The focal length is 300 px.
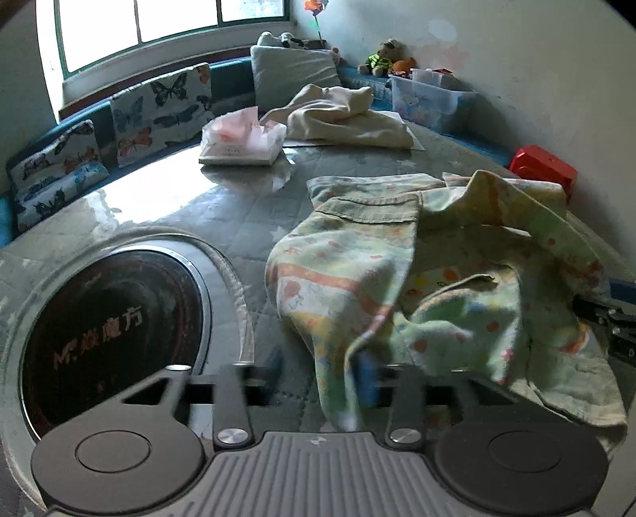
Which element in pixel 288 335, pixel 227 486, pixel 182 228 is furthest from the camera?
pixel 182 228

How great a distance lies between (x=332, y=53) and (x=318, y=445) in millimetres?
2404

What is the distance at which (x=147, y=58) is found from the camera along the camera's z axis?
58.27 inches

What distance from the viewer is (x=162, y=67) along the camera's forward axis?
4.624 feet

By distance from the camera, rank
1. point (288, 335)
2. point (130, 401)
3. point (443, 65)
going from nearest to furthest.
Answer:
point (130, 401)
point (288, 335)
point (443, 65)

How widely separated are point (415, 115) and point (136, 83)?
5.846 feet

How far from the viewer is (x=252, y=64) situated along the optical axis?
1.46 metres

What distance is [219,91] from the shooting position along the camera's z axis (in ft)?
4.76

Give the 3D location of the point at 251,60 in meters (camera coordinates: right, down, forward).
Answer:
(-0.431, -1.389, 1.458)

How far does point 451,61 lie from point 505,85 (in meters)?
0.36

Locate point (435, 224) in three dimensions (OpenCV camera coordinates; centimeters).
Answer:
(11.0, -5.3, 26.4)

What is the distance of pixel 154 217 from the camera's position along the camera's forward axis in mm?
320

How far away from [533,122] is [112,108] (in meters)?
2.22

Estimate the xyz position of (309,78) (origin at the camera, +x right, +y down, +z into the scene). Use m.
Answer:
(-0.064, -1.279, 1.572)

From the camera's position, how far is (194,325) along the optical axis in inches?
8.66

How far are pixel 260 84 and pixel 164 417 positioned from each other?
75.52 inches

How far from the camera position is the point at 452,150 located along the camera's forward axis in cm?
44.2

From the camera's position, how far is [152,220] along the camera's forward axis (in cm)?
31.7

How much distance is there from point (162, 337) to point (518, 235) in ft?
1.12

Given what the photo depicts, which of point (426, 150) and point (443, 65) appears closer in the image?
point (426, 150)

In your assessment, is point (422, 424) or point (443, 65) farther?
point (443, 65)

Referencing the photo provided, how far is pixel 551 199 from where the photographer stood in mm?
285
